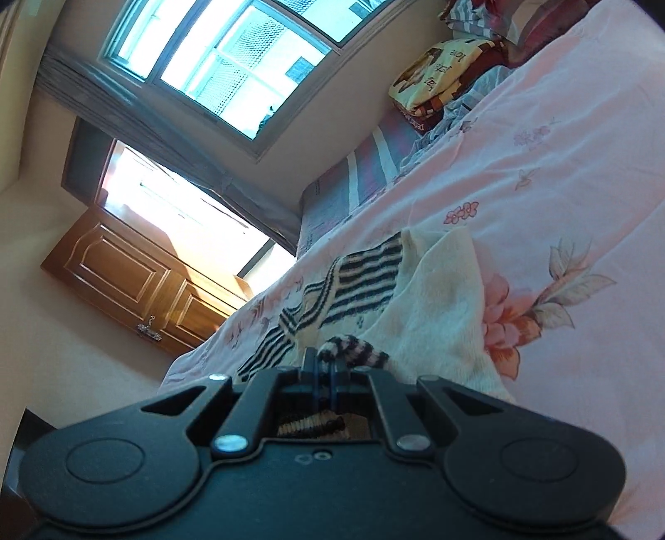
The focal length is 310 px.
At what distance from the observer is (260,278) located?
2.82m

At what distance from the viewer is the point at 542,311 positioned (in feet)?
0.51

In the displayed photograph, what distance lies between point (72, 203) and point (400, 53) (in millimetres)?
2627

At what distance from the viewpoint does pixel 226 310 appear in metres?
2.41

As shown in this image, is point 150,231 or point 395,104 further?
point 150,231

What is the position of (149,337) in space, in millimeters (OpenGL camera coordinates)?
(-1223, -380, -1885)

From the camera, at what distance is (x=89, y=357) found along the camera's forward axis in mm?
1579

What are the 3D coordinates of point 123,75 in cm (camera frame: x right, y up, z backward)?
(-128.2, 131.9, -131.1)

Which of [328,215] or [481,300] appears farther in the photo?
[328,215]

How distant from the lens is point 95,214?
1.92 meters

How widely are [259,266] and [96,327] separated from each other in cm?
173.2

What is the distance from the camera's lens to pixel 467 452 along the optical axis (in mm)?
51

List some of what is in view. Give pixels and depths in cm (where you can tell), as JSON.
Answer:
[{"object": "striped hem", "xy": [358, 354]}, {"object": "wooden door", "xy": [125, 273], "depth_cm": 193.2}, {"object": "cream sweater", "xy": [437, 298], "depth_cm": 21.7}]

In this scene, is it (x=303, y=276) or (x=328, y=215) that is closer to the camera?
(x=303, y=276)

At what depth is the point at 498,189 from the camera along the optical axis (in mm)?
232

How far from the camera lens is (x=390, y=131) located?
131.3 centimetres

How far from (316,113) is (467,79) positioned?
0.93 m

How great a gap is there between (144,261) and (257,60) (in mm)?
1645
